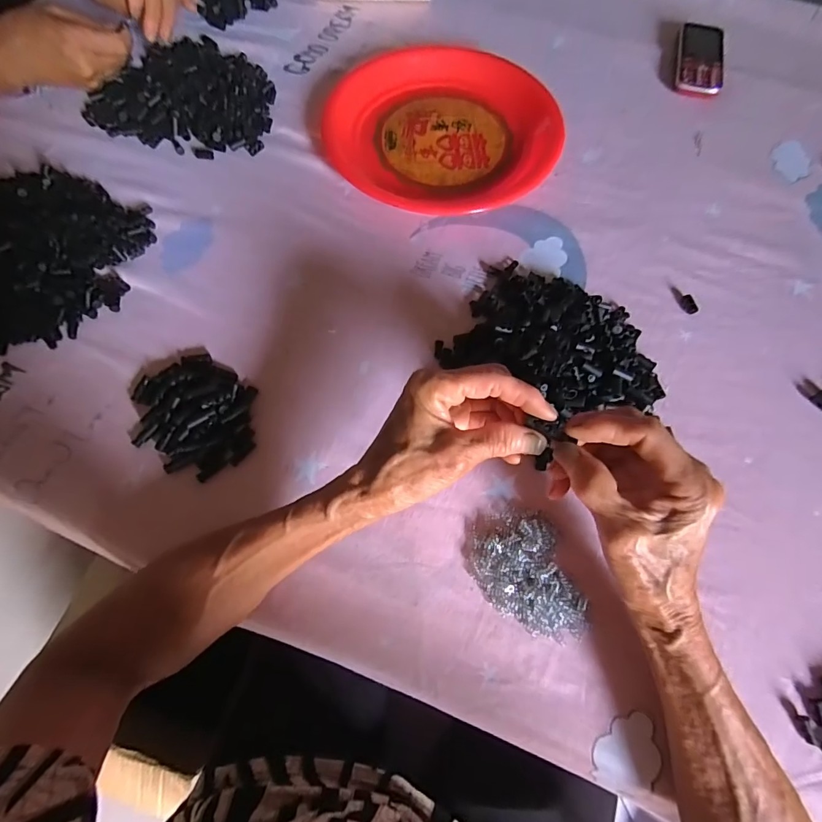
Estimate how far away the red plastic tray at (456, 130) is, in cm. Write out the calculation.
Edge pixels: (318, 130), (565, 130)
Actual size parallel to the image plane ≈ 28.0 cm
Size in pixels = 565 - 318 = 247 px
Focal length ≈ 440 px
Distance from the camera = focal length * actual size / size in pixels = 440 * 28.0 / 247 = 49.9 cm
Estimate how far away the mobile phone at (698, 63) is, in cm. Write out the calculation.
Edge pixels: (698, 24), (698, 95)
Actual size parallel to the image plane ≈ 8.7 cm
Size in pixels = 95 - 24 = 71 px
Distance from the camera = focal length * actual size / size in pixels = 440 * 8.7 / 71 = 53.9 cm
